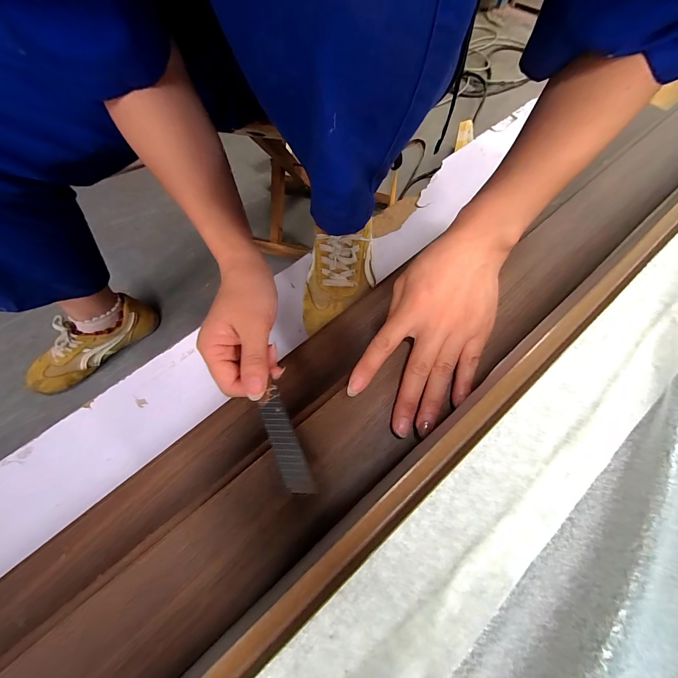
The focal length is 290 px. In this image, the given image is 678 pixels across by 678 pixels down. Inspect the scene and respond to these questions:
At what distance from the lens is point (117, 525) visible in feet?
0.84

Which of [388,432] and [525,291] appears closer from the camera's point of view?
[388,432]

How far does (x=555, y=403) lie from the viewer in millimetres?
133

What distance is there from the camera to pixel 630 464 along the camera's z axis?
117 mm

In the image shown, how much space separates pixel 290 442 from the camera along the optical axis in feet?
0.65

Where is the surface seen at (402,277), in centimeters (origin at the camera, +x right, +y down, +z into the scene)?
(5.5, -5.3, 24.8)

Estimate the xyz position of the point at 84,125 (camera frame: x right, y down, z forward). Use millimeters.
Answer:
(-257, -216, 291)

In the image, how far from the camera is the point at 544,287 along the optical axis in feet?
0.85

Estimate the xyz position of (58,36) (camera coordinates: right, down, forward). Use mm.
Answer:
(-186, -201, 192)

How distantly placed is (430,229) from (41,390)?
0.76 meters

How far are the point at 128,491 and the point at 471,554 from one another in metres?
0.30

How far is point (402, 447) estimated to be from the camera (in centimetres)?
20.8

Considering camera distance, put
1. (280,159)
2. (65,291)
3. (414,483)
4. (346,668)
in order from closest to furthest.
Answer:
(346,668), (414,483), (65,291), (280,159)

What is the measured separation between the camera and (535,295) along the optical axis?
257mm

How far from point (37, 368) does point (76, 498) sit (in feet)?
1.14

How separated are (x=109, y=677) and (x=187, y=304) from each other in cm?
58.8

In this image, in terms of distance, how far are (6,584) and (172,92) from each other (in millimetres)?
438

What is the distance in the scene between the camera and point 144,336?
1.949 feet

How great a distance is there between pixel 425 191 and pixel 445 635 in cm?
58.8

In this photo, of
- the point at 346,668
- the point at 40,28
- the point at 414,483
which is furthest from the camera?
the point at 40,28

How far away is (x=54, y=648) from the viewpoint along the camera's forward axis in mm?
164

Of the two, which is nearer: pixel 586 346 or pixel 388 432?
pixel 586 346

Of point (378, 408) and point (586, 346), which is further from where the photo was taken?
point (378, 408)
